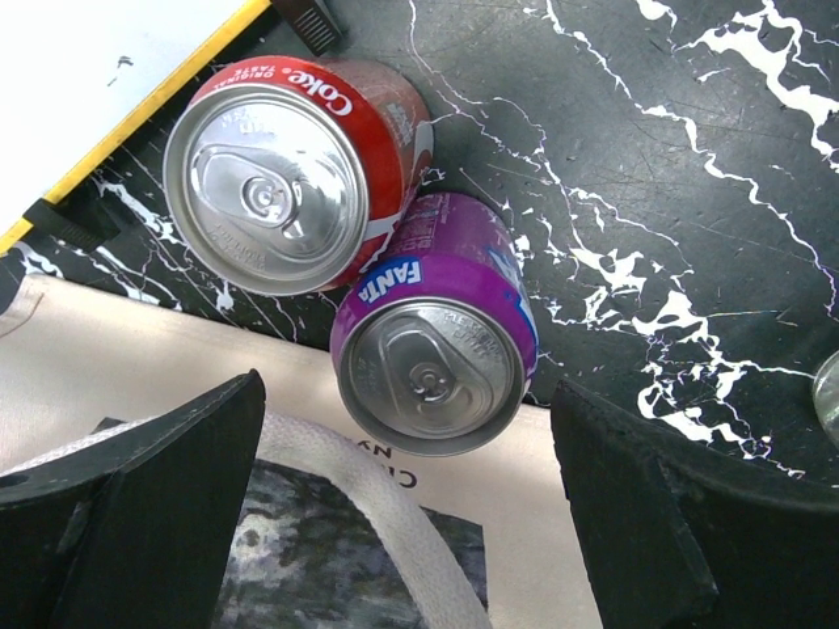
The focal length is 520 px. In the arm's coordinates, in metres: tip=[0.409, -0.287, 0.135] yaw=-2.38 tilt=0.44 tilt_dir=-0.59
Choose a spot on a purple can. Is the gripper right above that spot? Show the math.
Purple can: at (433, 354)
Going straight down, the gripper lands at: (403, 383)
Error right in the image ≈ 0.009 m
Error up in the image ≈ 0.009 m
Image right, in the arm's axes = (cos(yaw), sin(yaw)) = (cos(-2.38), sin(-2.38)) = (-0.724, -0.690)
Image up, in the arm's axes = (-sin(yaw), cos(yaw)) = (0.690, -0.724)
Move = error right × image right + error up × image up = 0.009 × (-0.724, -0.690) + 0.009 × (0.690, -0.724) = (0.000, -0.013) m
Target = tip + move = (0.409, -0.287) + (0.000, -0.013) = (0.409, -0.300) m
Length of the move = √(0.000² + (-0.013)²) = 0.013 m
Lined up (within 0.02 m)? 0.013 < 0.02, so yes
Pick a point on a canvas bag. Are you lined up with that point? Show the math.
Canvas bag: at (118, 354)
Going straight down, the gripper lands at: (403, 383)
Error right in the image ≈ -0.157 m
Error up in the image ≈ -0.048 m (measured parallel to the ground, though from here the point appears above the landing spot)
Image right, in the arm's axes = (cos(yaw), sin(yaw)) = (cos(-2.38), sin(-2.38)) = (-0.724, -0.690)
Image up, in the arm's axes = (-sin(yaw), cos(yaw)) = (0.690, -0.724)
Move = error right × image right + error up × image up = -0.157 × (-0.724, -0.690) + (-0.048) × (0.690, -0.724) = (0.081, 0.143) m
Target = tip + move = (0.409, -0.287) + (0.081, 0.143) = (0.490, -0.144) m
Length of the move = √(0.081² + 0.143²) = 0.164 m
Lined up (within 0.02 m)? 0.164 ≥ 0.02, so no
